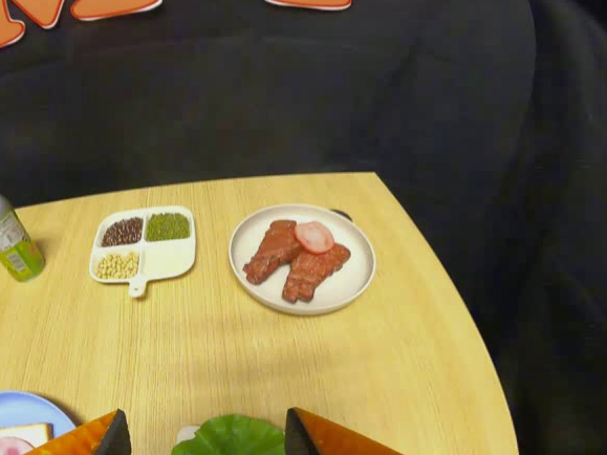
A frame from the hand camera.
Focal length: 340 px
is the camera less than 200 millimeters away from the white plate at (351, 289)
Write 1 for yes and 0 for no.
Answer: 0
So how far is the spot at pixel (392, 61) from the spot at pixel (430, 318)?
Answer: distance from the spot at pixel (392, 61) to the spot at pixel (430, 318) is roughly 465 millimeters
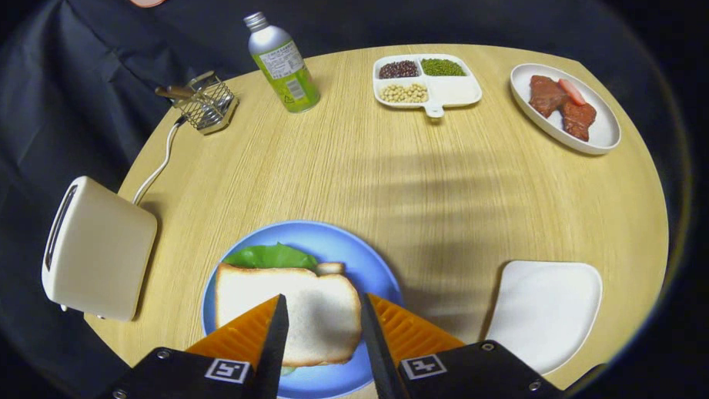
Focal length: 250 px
is the camera less than 500 millimeters away from the blue plate at (361, 261)
Write 1 for yes and 0 for no.
Answer: 1
So how far is the bread slice at (315, 303) from the spot at pixel (423, 280)?
Answer: distance from the bread slice at (315, 303) to the spot at pixel (423, 280) is roughly 101 millimeters
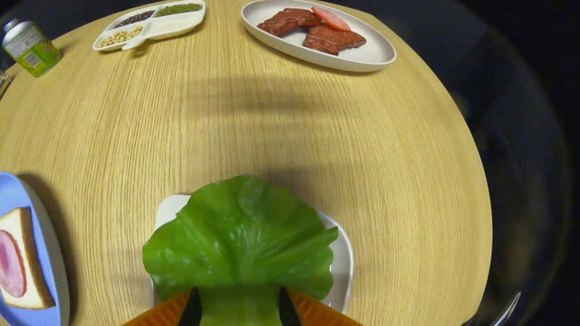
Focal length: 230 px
is the camera less than 430 millimeters away from the round wooden table at (221, 131)
Write 1 for yes and 0 for no.
Answer: 1
So how far is the round wooden table at (221, 131) from the spot at pixel (265, 172)?
Answer: distance from the round wooden table at (221, 131) to the spot at pixel (265, 172) is roughly 52 millimeters
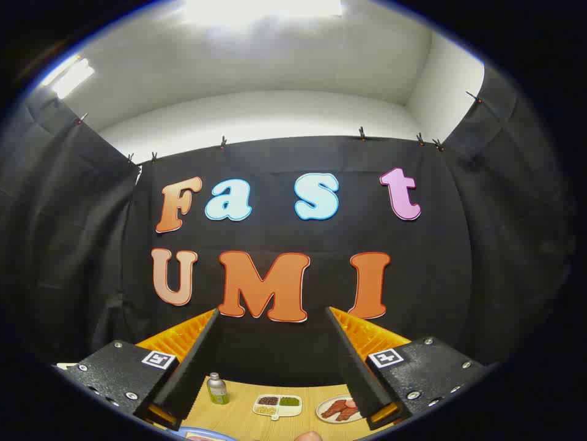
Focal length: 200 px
is the camera less than 900 millimeters away from the spot at pixel (183, 144)
Write 1 for yes and 0 for no.
Answer: 0
So how far is the spot at pixel (131, 244) from the spot at pixel (275, 152)?
Answer: distance from the spot at pixel (131, 244) to the spot at pixel (275, 152) is roughly 1086 millimeters
